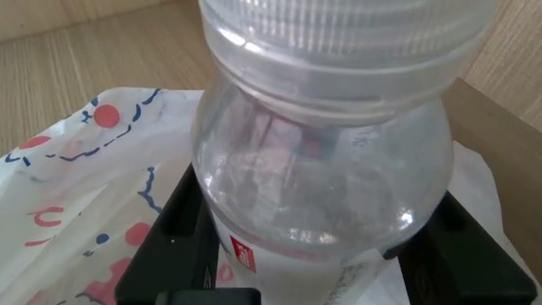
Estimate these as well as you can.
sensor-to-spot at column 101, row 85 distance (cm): 29.2
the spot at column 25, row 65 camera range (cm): 31.8
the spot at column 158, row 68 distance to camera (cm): 30.2
